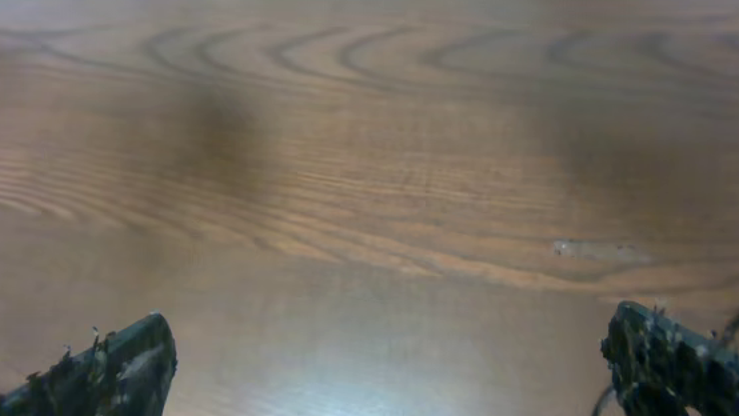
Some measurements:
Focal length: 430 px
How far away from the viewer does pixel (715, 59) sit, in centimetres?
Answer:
About 42.4 cm.
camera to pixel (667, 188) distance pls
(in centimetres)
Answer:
About 40.1 cm.
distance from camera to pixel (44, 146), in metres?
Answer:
About 0.587 m.
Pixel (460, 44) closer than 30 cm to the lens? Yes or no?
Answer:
No.
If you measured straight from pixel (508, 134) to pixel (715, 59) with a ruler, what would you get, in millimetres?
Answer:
About 220 mm.
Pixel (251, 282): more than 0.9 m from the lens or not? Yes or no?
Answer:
No.
